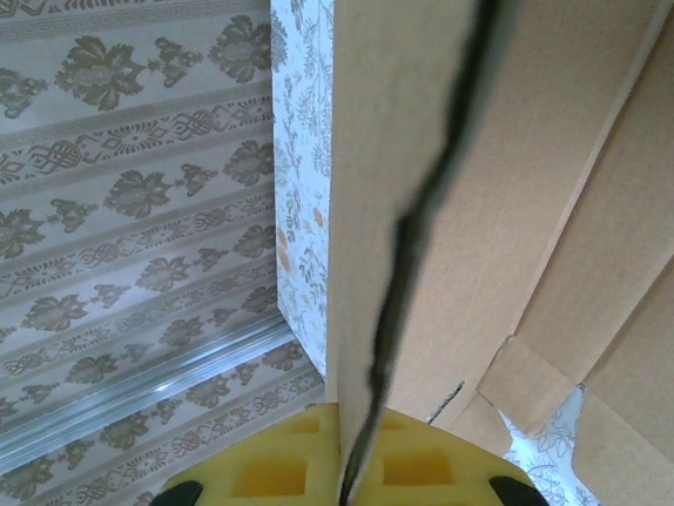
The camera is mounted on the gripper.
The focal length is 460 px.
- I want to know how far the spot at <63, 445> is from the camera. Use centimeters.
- 67.7 cm
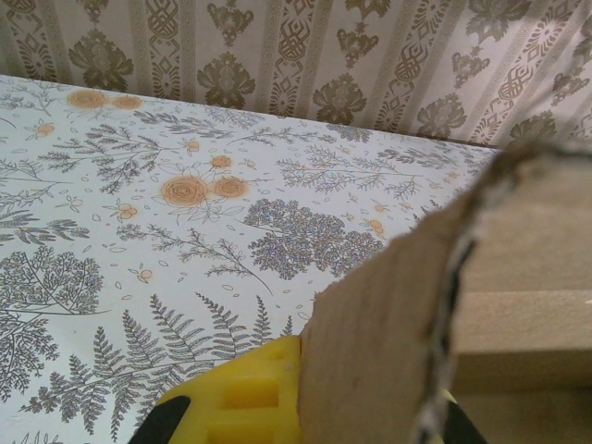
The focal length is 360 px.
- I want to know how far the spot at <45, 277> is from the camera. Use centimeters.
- 24.3 cm
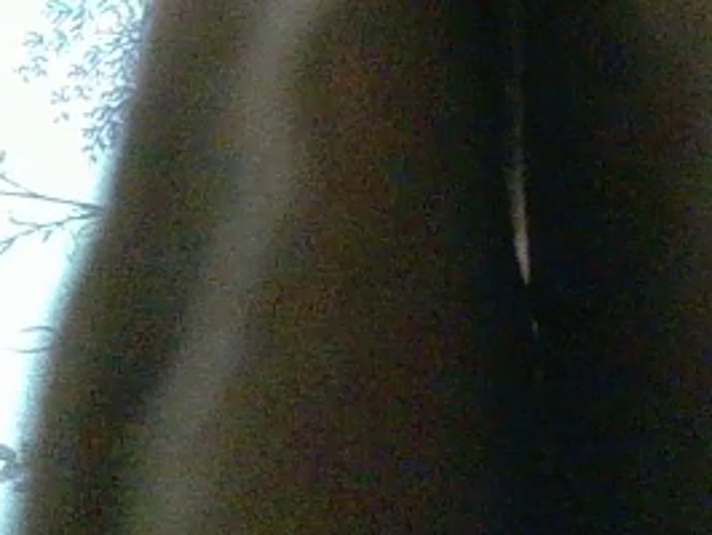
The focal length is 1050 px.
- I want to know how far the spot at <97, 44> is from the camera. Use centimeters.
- 17.6 cm
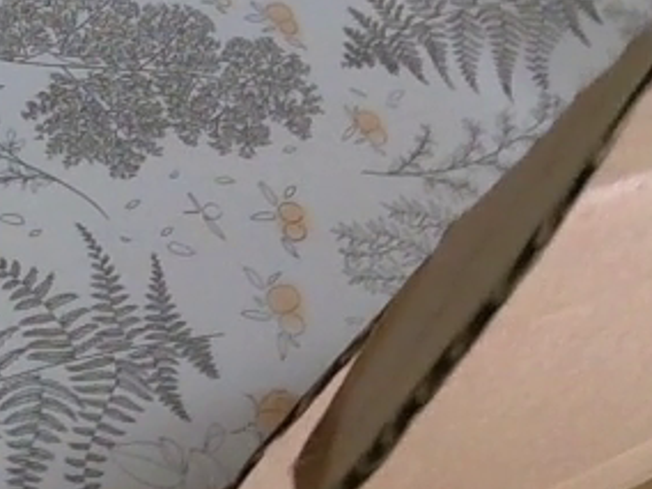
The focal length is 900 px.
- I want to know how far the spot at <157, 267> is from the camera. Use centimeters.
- 31.1 cm
